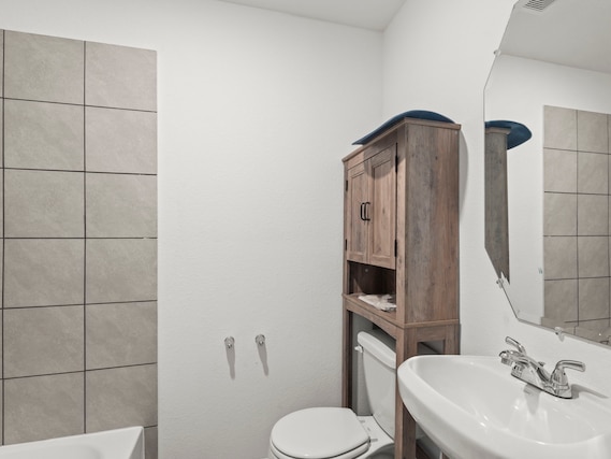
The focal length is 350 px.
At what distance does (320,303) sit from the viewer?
1.97 metres

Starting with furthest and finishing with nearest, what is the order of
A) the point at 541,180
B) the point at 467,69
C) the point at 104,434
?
the point at 104,434
the point at 467,69
the point at 541,180

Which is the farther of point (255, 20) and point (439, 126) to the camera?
point (255, 20)

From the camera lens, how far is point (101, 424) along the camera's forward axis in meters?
1.70

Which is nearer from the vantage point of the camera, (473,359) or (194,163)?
(473,359)

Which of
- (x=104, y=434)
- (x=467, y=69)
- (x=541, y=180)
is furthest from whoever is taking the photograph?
(x=104, y=434)

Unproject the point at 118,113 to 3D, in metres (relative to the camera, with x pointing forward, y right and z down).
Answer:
(1.70, -0.87, -0.54)

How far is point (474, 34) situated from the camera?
50.7 inches

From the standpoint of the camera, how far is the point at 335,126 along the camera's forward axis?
199 centimetres

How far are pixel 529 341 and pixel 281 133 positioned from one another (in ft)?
4.79

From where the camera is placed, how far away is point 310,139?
1.96 metres

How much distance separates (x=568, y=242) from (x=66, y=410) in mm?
2092

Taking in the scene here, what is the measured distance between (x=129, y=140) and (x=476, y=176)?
1.54 m

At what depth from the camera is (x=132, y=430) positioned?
5.61 feet

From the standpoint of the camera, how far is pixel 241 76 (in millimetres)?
1861

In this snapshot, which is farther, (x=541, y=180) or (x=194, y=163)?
(x=194, y=163)

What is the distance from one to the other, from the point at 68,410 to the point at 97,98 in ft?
4.69

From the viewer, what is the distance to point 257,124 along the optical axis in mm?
1882

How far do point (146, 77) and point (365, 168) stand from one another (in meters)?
1.13

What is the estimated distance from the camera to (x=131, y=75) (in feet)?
5.62

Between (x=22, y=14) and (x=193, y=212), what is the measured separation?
111 centimetres

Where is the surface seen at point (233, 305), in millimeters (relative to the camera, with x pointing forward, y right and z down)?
(1851, -369, 394)

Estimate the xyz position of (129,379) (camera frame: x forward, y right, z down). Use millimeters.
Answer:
(1728, -835, 716)
